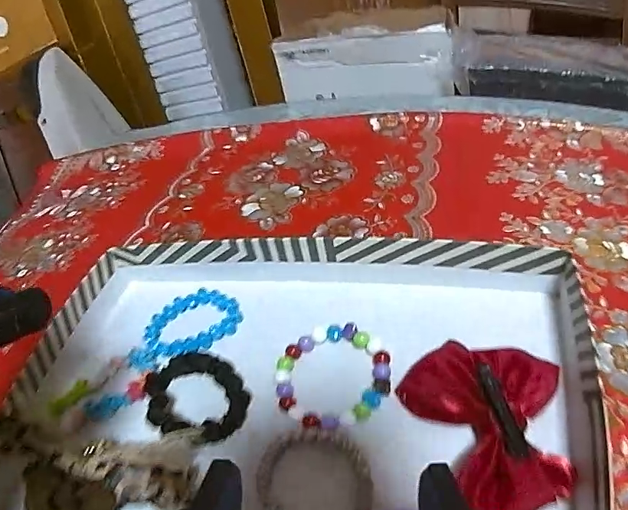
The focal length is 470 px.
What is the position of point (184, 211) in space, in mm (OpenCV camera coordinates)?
(-125, -45, 445)

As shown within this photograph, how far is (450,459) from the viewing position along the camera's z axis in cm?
20.0

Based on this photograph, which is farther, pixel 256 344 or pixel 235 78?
pixel 235 78

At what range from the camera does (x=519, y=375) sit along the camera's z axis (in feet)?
0.688

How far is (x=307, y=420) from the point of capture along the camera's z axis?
0.752 ft

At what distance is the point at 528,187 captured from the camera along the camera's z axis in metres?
0.370

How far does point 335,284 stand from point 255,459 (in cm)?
13.0

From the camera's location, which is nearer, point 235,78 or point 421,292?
point 421,292

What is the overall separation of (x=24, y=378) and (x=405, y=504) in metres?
0.249

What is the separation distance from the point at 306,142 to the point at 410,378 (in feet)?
1.111

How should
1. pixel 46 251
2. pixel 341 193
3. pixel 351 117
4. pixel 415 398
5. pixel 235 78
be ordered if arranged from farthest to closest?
pixel 235 78, pixel 351 117, pixel 46 251, pixel 341 193, pixel 415 398

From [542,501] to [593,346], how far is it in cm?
7.9

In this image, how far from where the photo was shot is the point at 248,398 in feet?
0.813

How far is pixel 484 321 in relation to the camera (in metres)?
0.263

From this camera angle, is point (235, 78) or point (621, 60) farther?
point (235, 78)

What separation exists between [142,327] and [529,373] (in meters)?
0.255

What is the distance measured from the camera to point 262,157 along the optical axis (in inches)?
19.64

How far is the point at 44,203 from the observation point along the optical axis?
0.580 m

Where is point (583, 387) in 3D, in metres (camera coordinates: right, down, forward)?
(0.132, 0.059, 0.195)

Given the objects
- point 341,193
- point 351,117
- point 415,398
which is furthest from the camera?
point 351,117

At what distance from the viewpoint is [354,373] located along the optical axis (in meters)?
0.251

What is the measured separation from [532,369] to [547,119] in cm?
35.5

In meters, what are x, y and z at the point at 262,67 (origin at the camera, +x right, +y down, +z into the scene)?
(-0.126, -0.467, 1.087)
